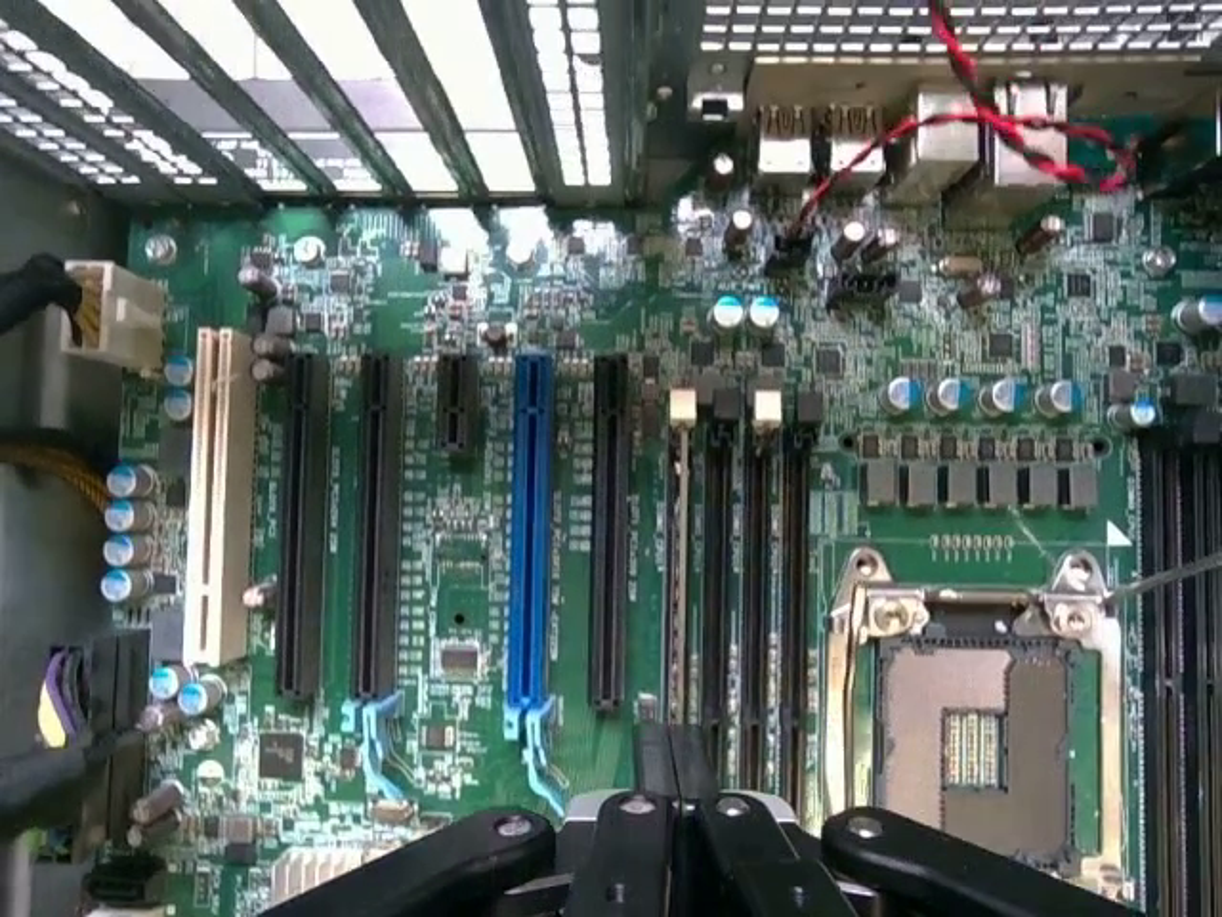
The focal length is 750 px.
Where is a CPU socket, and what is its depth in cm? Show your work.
Position in the image: (984, 719)
Opposite edges: (825, 718), (1119, 723)
Apparent size = √((1119 - 825)² + (723 - 718)²) = 294 px
Physical size ≈ 7.7 cm
Distance = focal length · physical size / apparent size = 750 · 7.7 / 294 = 19.6 cm
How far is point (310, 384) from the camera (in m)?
0.196
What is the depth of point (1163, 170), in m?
0.194
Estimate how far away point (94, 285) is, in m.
0.180
